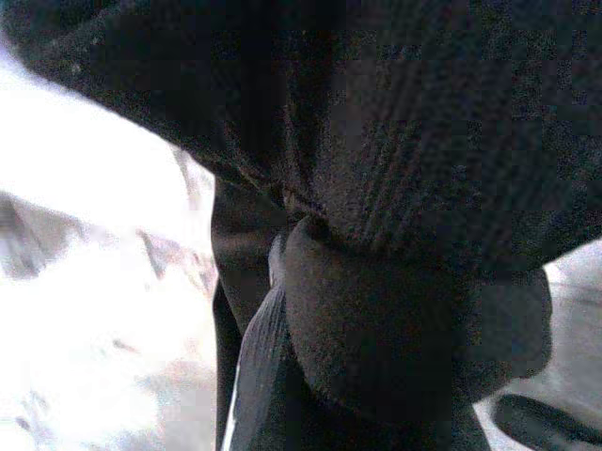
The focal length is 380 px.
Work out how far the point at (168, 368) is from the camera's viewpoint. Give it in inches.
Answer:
The point at (168, 368) appears at a camera distance of 33.8 inches.
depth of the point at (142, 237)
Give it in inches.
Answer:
Along the camera's viewing axis, the point at (142, 237) is 39.3 inches out.
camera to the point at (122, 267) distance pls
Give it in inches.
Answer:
The z-distance from the camera to the point at (122, 267) is 39.5 inches.
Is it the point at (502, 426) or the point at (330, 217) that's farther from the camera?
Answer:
Of the point at (502, 426) and the point at (330, 217), the one with the larger depth is the point at (502, 426).
